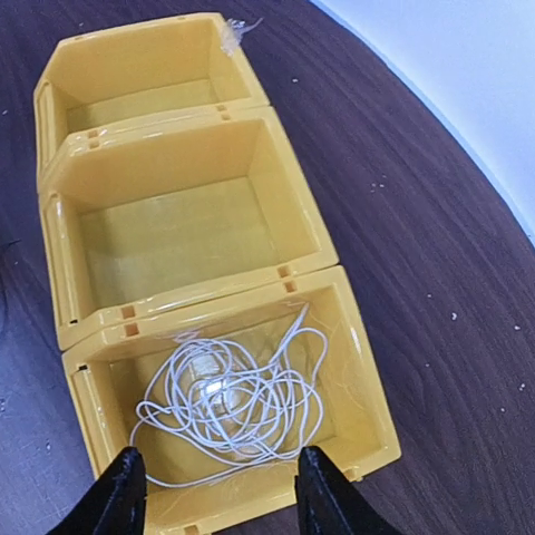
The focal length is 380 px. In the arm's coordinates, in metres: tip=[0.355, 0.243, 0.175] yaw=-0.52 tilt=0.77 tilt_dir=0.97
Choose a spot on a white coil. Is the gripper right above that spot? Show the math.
White coil: pixel (237, 411)
Where the gripper would land: (205, 427)
Offset right in the picture: about 0.021 m
Offset up in the picture: about 0.011 m
Picture right, in the arm's axes = (cos(yaw), sin(yaw)) = (cos(-0.52), sin(-0.52)) = (0.868, -0.497)
Picture up, in the arm's axes = (-sin(yaw), cos(yaw)) = (0.497, 0.868)
Move = offset right * picture right + offset up * picture up = 0.021 * (0.868, -0.497) + 0.011 * (0.497, 0.868) = (0.024, -0.001) m
New position = tip + move = (0.355, 0.243) + (0.024, -0.001) = (0.379, 0.242) m
Length of the move = sqrt(0.024^2 + (-0.001)^2) = 0.024 m
Lined up (within 0.02 m)? 0.024 >= 0.02, so no
